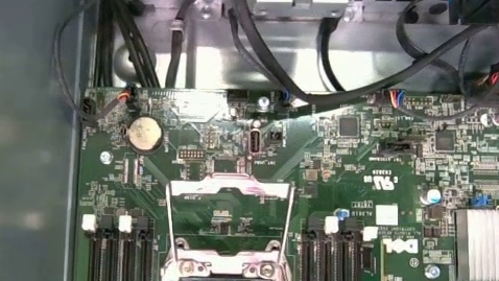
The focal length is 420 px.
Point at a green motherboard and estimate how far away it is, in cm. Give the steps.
Location: (238, 219)
Edge pixels: (76, 250), (461, 264)
Size in the image = √((461 − 76)² + (264 − 250)²) = 385 px
True size ≈ 22.7 cm
Distance from the camera = focal length × true size / size in the image = 420 × 22.7 / 385 = 24.8 cm
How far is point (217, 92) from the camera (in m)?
0.254
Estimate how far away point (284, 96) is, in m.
0.234
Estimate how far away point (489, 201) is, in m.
0.245
